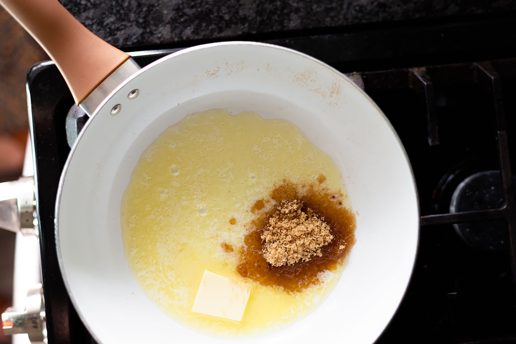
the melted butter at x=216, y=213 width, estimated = 18 cm
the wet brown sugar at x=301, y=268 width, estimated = 10 cm
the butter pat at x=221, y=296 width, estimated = 4 cm
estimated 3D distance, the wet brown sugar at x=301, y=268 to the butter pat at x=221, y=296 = 7 cm
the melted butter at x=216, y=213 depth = 40 cm
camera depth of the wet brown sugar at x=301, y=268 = 40 cm
